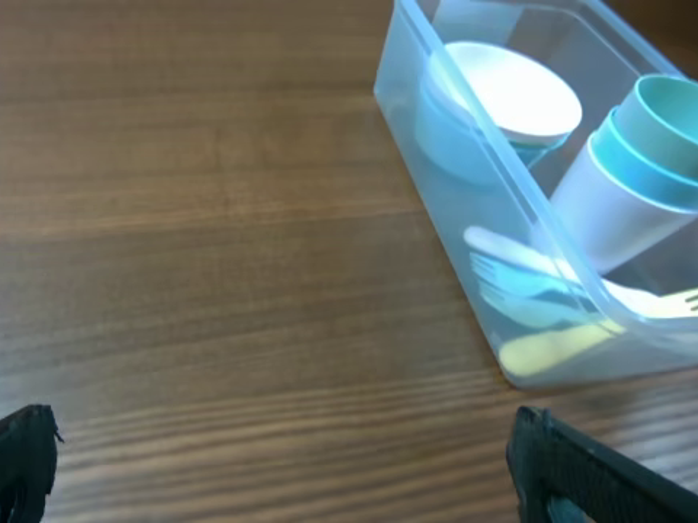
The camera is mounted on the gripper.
Could you estimate how far the blue bowl @ [672, 189] is from the fingertips of the gripper in inches? Round it. Answer: 11 in
